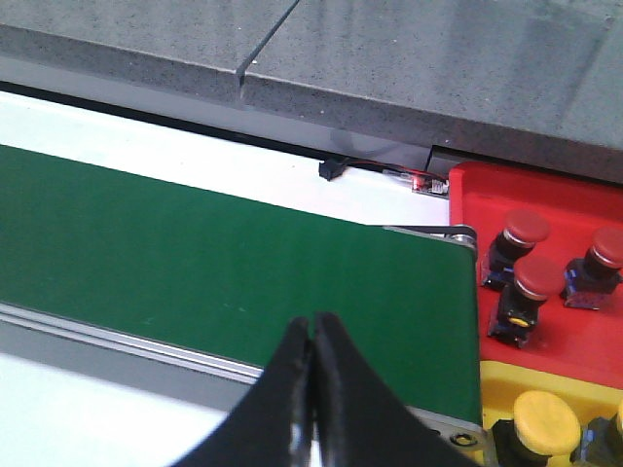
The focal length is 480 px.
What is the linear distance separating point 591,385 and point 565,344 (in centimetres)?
6.3

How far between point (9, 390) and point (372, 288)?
0.892ft

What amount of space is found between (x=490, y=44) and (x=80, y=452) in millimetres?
640

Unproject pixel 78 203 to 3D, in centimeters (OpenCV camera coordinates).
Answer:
(-19.1, -1.6, 38.8)

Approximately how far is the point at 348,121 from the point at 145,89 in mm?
250

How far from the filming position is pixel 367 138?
0.556m

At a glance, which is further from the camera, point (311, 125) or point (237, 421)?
point (311, 125)

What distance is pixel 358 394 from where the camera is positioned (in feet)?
0.259

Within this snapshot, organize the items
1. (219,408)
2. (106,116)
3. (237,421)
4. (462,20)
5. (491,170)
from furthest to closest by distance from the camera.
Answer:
(462,20), (106,116), (491,170), (219,408), (237,421)

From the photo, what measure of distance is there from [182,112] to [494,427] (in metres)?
0.475

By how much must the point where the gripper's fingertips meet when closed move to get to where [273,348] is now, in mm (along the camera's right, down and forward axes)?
(-28, 50, 193)

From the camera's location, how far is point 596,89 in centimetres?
56.9

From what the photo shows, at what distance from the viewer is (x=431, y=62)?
0.583 m

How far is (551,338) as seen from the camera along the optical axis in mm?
416

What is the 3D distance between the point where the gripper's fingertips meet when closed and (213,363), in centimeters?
20.6

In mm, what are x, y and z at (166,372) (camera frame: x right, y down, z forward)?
(-114, 114, 368)

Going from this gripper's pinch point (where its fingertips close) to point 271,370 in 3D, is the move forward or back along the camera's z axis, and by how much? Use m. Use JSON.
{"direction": "back", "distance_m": 0.030}

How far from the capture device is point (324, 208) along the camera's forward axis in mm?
519

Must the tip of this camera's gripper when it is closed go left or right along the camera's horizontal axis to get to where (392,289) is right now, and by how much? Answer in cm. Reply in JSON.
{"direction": "right", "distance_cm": 5.7}

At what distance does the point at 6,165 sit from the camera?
1.354 ft

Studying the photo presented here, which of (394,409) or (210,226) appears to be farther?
(210,226)

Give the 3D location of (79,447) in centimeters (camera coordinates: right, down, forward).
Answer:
(-15.7, 14.9, 32.1)

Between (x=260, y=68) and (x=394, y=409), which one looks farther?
(x=260, y=68)

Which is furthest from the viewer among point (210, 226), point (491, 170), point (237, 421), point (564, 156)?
point (491, 170)

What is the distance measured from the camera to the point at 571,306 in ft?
1.447

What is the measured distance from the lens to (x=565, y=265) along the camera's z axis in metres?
0.484

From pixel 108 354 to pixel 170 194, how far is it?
136 mm
